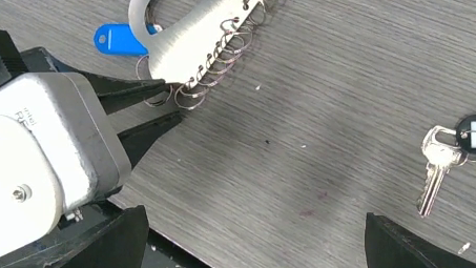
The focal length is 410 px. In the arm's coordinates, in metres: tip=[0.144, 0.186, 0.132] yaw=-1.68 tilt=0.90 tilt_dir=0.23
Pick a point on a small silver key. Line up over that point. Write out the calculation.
Small silver key: at (445, 157)
Going straight down, the gripper lands at: (330, 194)
Gap right in the image ~ 0.066 m
Gap up in the image ~ 0.024 m
Image right, in the arm's axes = (cos(yaw), sin(yaw)) = (cos(-1.68), sin(-1.68)) = (-0.109, -0.994)
Image up, in the arm's axes = (-sin(yaw), cos(yaw)) = (0.994, -0.109)
Move = gap right * image right + gap up * image up = 0.066 * (-0.109, -0.994) + 0.024 * (0.994, -0.109) = (0.017, -0.068) m
Goal = tip + move = (0.144, 0.186) + (0.017, -0.068) = (0.161, 0.118) m
Length of the move = sqrt(0.017**2 + (-0.068)**2) = 0.070 m
Lined up before the move (within 0.02 m)? 0.070 >= 0.02, so no
